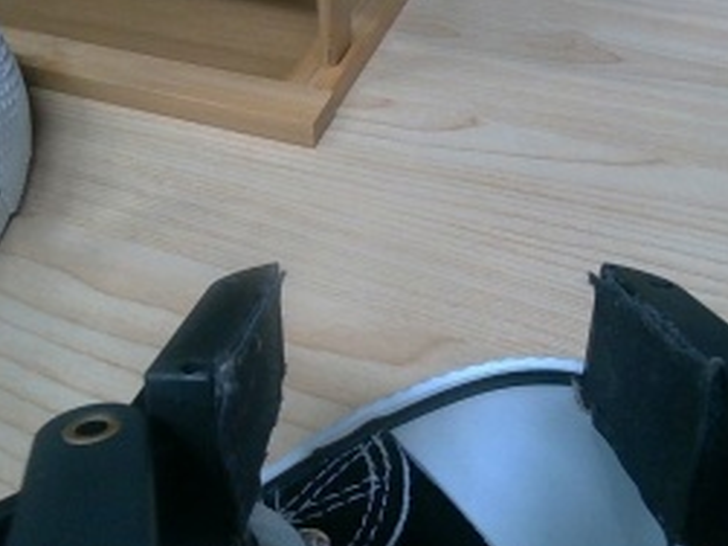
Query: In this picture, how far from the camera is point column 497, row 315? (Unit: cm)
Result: Around 17.3 cm
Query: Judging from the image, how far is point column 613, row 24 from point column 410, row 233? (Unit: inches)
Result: Around 6.3 in
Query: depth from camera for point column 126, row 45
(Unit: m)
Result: Around 0.254 m
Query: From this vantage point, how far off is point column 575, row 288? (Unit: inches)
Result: Around 7.0 in
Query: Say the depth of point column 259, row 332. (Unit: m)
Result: Around 0.086 m
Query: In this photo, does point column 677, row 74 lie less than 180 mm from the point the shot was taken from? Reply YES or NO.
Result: NO
